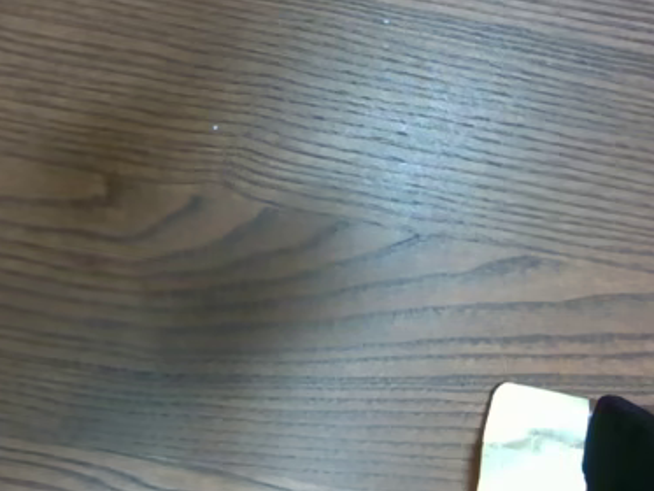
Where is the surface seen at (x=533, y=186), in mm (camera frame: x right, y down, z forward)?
(86, -25, 246)

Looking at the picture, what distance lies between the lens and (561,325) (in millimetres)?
258

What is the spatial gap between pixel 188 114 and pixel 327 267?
0.086 metres

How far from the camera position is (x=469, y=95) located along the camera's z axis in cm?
23.7

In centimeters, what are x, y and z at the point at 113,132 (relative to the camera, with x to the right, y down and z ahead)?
(-8.8, -4.6, 22.5)

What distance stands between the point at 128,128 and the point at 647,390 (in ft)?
0.832

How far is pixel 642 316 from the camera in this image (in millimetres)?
261

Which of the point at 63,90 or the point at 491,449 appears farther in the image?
the point at 491,449

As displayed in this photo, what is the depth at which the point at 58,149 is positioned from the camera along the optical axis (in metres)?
0.224

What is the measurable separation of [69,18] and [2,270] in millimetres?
108

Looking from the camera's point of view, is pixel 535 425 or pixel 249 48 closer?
pixel 249 48

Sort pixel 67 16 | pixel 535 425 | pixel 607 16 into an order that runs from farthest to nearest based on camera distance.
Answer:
pixel 535 425
pixel 607 16
pixel 67 16

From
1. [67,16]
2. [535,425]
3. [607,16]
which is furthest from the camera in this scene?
[535,425]

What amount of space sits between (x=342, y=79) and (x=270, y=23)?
0.037 metres

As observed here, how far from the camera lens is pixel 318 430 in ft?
0.840

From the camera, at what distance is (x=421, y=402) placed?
0.259m

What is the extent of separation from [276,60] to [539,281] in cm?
14.6

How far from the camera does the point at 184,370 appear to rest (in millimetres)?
245

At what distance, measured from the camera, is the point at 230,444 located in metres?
0.253

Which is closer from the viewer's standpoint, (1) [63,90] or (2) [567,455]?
(1) [63,90]

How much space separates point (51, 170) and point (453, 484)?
8.81 inches

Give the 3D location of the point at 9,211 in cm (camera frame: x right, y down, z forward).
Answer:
(-13.2, -1.4, 22.6)

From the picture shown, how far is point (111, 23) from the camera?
0.716 ft
